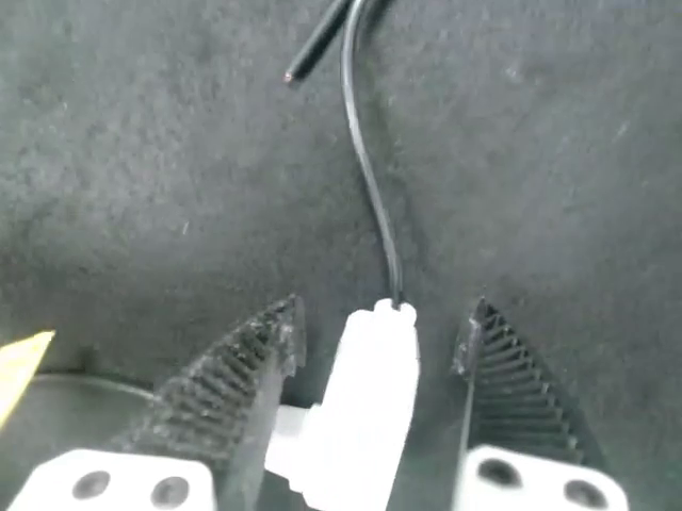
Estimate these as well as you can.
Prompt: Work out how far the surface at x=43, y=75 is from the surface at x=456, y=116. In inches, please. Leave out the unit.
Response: 4.4

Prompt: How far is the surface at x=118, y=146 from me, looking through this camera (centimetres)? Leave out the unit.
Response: 13.6

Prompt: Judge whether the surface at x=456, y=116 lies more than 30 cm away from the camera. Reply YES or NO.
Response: NO

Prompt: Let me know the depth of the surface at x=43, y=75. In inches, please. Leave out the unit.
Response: 5.2

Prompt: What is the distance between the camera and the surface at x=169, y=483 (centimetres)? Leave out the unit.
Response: 7.2

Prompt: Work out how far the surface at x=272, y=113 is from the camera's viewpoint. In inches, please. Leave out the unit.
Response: 5.2

